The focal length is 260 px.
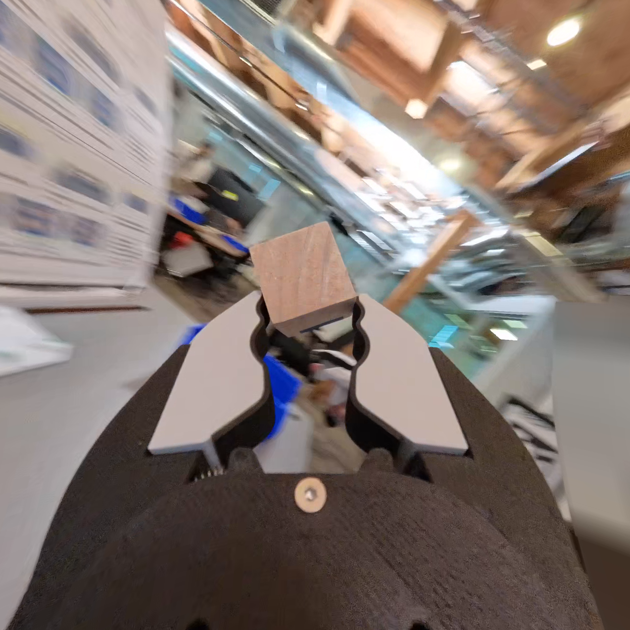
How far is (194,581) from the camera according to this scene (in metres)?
0.040

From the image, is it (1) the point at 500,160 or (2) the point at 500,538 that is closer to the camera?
(2) the point at 500,538

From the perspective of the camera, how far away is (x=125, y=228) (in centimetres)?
38.2

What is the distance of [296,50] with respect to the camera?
2.463 metres

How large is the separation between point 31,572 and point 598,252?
3.229 m

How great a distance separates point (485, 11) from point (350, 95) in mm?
1089

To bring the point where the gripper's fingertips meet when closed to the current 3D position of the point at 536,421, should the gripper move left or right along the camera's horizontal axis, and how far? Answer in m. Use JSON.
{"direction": "right", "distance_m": 0.720}

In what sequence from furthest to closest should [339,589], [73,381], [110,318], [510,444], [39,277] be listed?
[110,318] > [73,381] > [39,277] > [510,444] > [339,589]

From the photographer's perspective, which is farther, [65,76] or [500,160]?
[500,160]

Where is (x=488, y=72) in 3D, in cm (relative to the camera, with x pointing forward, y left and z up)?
(233.2, -152.7, 214.1)

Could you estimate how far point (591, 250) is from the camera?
2.172 m

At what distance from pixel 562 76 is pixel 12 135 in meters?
3.223

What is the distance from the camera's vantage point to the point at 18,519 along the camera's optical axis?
0.240 metres

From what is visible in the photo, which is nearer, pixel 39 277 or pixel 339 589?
pixel 339 589

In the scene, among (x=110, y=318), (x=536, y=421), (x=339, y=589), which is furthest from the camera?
(x=536, y=421)

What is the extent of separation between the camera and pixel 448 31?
1.926 metres

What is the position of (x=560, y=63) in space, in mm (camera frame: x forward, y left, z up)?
(1947, -1811, 1850)

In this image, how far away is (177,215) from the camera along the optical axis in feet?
8.105

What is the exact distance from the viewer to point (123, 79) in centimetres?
34.0

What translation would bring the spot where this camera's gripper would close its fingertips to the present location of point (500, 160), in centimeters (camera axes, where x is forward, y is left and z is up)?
(276.5, -204.4, 169.0)

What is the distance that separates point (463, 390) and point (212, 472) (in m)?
0.071

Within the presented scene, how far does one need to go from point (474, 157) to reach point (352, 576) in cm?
391.5

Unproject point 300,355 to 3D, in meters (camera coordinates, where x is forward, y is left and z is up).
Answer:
(2.113, 0.119, -0.321)

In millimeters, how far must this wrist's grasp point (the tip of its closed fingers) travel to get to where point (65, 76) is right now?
362

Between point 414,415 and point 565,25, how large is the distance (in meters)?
2.794

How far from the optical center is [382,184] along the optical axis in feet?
14.845

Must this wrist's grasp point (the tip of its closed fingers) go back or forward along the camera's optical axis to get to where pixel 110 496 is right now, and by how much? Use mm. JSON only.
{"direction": "back", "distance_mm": 91}
